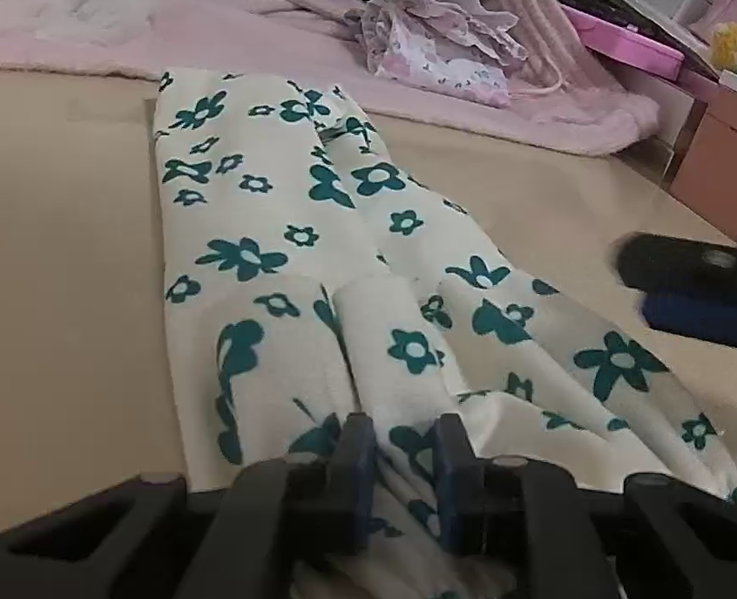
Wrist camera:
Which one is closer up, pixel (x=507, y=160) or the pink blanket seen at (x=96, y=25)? Of pixel (x=507, y=160) and the pink blanket seen at (x=96, y=25), the lower depth value goes to the pink blanket seen at (x=96, y=25).
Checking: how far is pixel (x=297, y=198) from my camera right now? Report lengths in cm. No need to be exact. The depth at pixel (x=297, y=198) is 25 cm.
